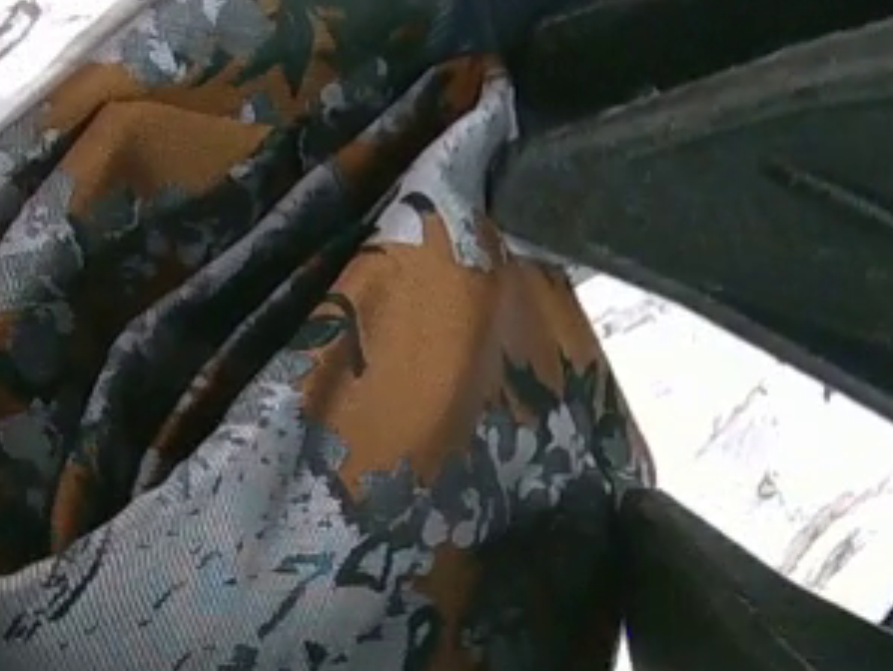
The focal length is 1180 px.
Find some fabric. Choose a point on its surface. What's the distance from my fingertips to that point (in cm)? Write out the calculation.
Where the fingertips would meet: pixel (343, 514), depth ≈ 14.9 cm
Fabric: pixel (196, 408), depth ≈ 11.4 cm
Forward = object depth - fingertip depth = 11.4 - 14.9 = -3.5 cm
Right of the fingertips ≈ -1.3 cm
Down from the fingertips ≈ -1.5 cm
Total distance = sqrt(forward^2 + right^2 + down^2) = sqrt((-3.5)^2 + (-1.3)^2 + (-1.5)^2) = 4.0 cm
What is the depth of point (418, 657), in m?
0.118
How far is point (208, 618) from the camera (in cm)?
10.1
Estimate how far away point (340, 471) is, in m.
0.109
